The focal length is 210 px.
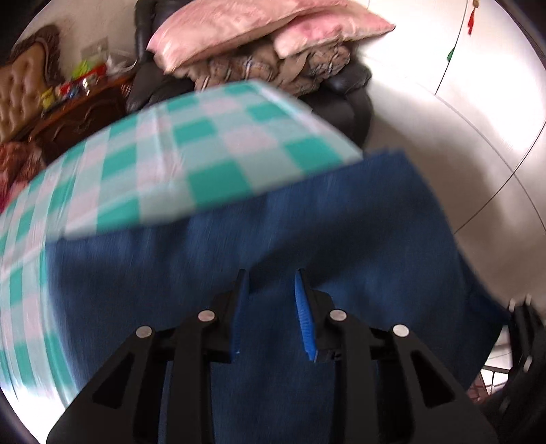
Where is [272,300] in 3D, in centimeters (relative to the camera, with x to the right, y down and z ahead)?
(0.0, 4.5, 11.8)

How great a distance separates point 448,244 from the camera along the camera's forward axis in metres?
0.130

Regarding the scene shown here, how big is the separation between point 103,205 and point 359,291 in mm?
260

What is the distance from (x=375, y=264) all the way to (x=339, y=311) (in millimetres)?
61

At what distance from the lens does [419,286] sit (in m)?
0.118

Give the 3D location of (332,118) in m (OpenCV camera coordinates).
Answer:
(0.211, -0.373, 0.651)

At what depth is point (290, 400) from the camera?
0.088 m

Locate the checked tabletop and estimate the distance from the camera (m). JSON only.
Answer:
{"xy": [191, 161], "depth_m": 0.218}

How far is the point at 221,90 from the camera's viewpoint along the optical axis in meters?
0.333

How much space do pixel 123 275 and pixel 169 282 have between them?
0.107 feet

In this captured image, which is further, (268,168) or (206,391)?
(268,168)

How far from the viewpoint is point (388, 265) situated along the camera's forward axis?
12.4 centimetres

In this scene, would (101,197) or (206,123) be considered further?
(206,123)

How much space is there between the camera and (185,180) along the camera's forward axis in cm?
20.2

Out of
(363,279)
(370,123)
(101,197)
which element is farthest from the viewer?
(370,123)

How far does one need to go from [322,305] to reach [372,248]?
6.4 cm

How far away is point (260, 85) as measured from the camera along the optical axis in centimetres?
35.0

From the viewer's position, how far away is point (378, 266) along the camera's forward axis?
124 mm
